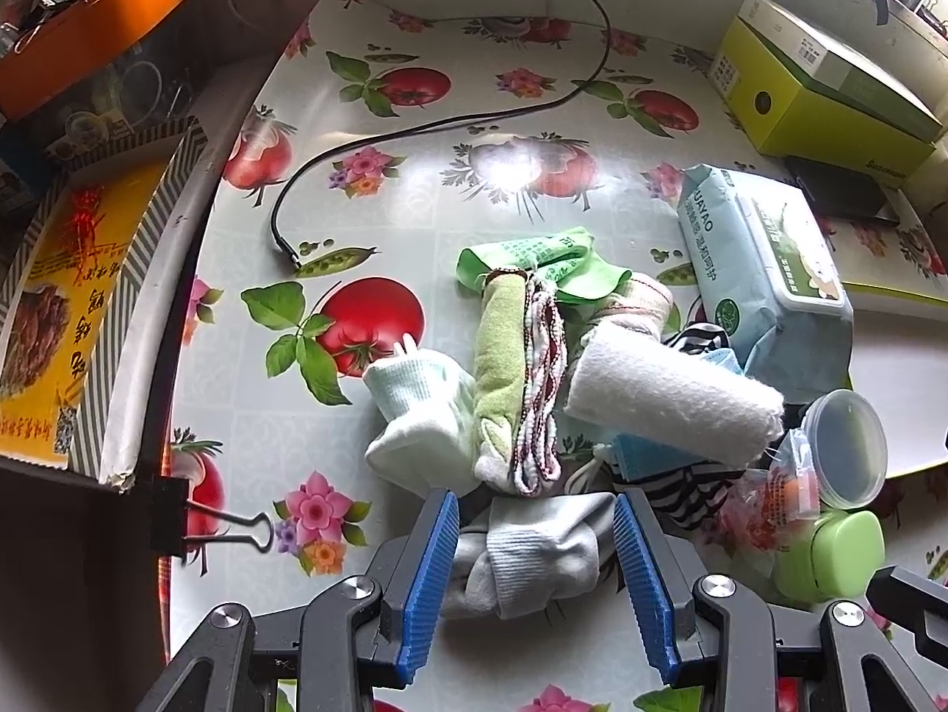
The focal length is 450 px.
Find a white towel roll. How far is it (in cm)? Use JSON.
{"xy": [630, 385], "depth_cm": 20.6}
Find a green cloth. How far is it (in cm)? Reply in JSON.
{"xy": [565, 258], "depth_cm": 27.9}
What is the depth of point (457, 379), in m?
0.223
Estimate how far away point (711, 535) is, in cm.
24.9
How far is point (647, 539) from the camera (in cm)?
9.6
